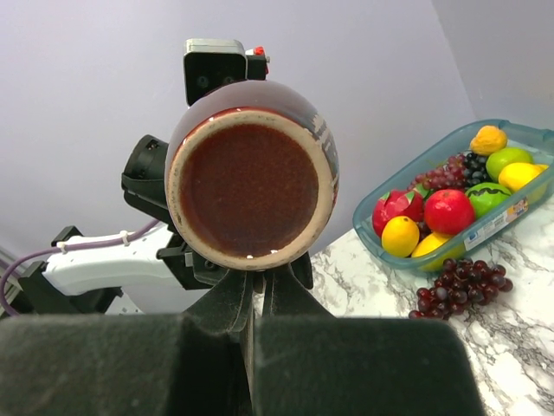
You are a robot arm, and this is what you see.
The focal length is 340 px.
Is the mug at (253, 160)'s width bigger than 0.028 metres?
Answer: yes
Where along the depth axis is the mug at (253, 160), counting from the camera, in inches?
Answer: 3.5 inches
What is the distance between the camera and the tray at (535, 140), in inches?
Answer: 24.0 inches
